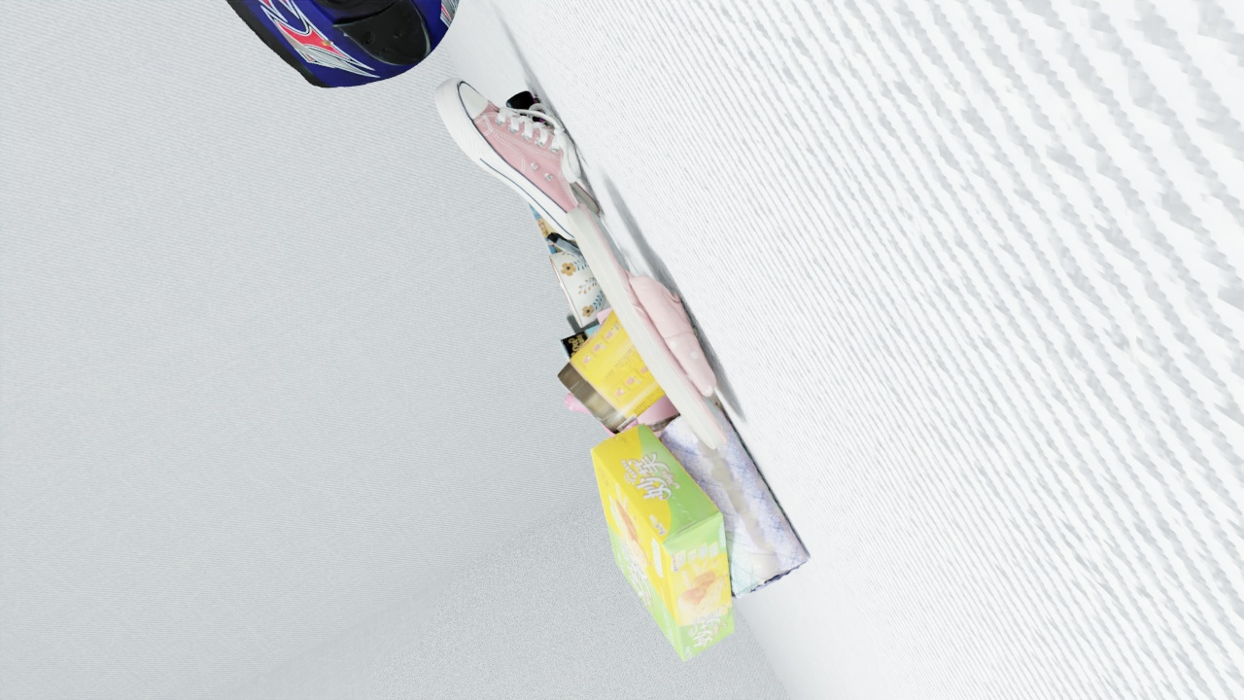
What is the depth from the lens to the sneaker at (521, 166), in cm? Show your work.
Opposite edges: (440, 85), (583, 205)
Actual span across the view ≈ 21.1 cm
Span in the image = √((583 - 440)² + (205 - 85)²) = 187 px
Focal length ≈ 890 px
Depth = focal length × actual span / span in the image = 890 × 21.1 / 187 = 100.4 cm
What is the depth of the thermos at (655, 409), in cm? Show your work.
Opposite edges: (598, 315), (668, 422)
Actual span across the view ≈ 15.4 cm
Span in the image = √((668 - 598)² + (422 - 315)²) = 128 px
Depth = focal length × actual span / span in the image = 890 × 15.4 / 128 = 107.1 cm
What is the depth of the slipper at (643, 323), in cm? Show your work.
Opposite edges: (571, 209), (714, 448)
Actual span across the view ≈ 26.7 cm
Span in the image = √((714 - 571)² + (448 - 209)²) = 279 px
Depth = focal length × actual span / span in the image = 890 × 26.7 / 279 = 85.2 cm
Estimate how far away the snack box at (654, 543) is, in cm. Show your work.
Opposite edges: (606, 439), (729, 635)
Actual span across the view ≈ 24.6 cm
Span in the image = √((729 - 606)² + (635 - 439)²) = 231 px
Depth = focal length × actual span / span in the image = 890 × 24.6 / 231 = 94.8 cm
